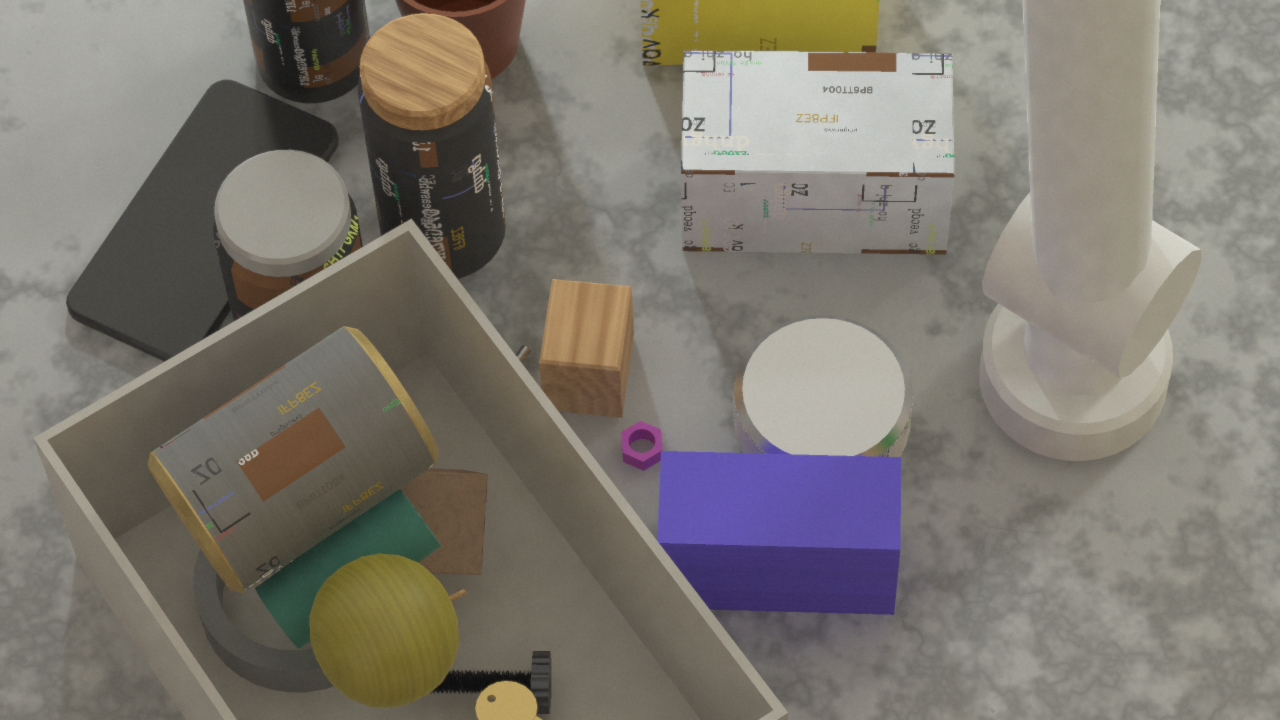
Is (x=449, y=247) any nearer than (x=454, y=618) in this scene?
No

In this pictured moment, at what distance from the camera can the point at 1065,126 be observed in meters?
1.449

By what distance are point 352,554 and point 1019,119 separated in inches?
17.38

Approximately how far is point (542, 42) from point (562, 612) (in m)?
0.324

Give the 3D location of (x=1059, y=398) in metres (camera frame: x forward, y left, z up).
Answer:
(1.696, -0.198, -0.018)

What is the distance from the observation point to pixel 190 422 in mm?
1665

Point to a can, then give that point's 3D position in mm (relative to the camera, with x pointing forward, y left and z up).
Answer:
[294, 458], at (1552, 150, -43)

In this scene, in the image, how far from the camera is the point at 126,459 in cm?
165.5

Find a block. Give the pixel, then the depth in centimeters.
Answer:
[587, 347], 169.8 centimeters

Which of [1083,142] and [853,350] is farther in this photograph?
[853,350]

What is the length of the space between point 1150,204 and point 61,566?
54.3 centimetres

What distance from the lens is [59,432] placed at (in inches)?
63.06

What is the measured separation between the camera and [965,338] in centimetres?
175.3

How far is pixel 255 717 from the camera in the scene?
5.446 ft

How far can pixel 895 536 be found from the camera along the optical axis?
1624mm

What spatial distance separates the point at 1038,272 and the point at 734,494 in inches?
6.72

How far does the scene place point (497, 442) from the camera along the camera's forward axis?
67.66 inches

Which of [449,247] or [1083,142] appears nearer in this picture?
[1083,142]

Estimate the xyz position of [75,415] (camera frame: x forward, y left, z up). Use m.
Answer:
(1.606, 0.253, -0.025)
